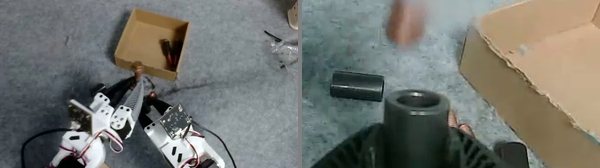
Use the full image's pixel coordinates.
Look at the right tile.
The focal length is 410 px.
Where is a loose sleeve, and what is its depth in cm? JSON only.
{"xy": [357, 86], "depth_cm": 28.7}
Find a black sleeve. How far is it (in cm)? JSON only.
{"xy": [414, 122], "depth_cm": 11.3}
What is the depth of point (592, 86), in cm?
33.5
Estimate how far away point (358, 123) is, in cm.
27.0
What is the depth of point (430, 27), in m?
0.359
